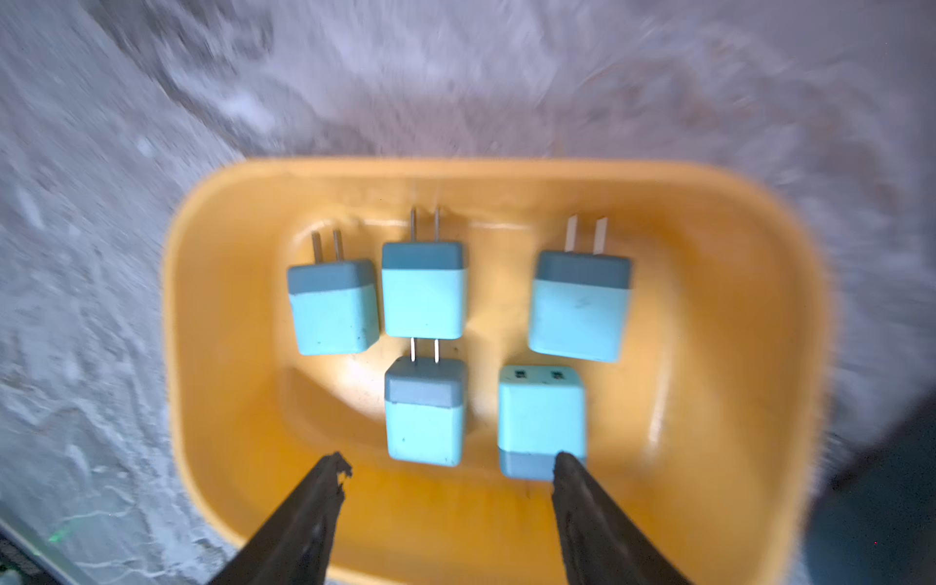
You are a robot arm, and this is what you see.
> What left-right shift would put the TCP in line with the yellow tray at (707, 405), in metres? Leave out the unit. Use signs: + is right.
+0.112
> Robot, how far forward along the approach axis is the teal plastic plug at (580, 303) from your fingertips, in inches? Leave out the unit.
2.4
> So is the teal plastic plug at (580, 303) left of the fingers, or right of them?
right
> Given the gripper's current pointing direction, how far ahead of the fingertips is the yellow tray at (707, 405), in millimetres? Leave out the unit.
47
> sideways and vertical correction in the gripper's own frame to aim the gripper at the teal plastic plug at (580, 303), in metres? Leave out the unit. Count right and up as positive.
+0.053, +0.021
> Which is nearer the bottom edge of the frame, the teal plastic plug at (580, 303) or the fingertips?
the fingertips
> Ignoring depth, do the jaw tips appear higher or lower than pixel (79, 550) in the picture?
higher
